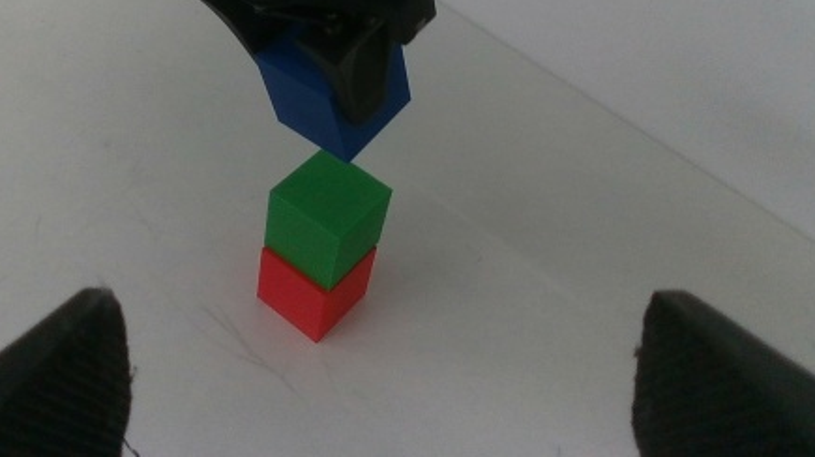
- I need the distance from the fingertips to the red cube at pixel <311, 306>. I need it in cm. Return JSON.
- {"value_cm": 40.4}
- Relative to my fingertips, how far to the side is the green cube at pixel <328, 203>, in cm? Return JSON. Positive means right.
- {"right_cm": -1.6}
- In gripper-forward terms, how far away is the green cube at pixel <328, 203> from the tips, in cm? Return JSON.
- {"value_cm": 32.3}
